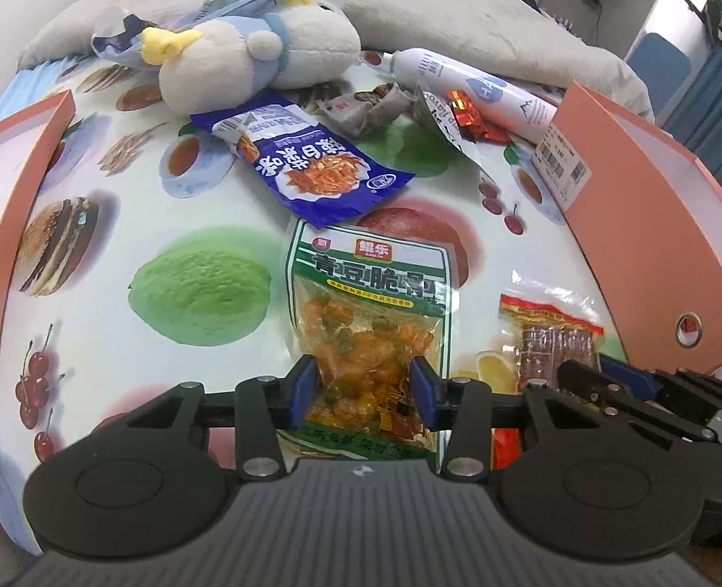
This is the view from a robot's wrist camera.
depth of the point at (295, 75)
Roughly 292 mm.
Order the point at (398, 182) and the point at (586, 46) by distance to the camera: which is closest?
The point at (398, 182).
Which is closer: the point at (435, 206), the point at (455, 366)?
The point at (455, 366).
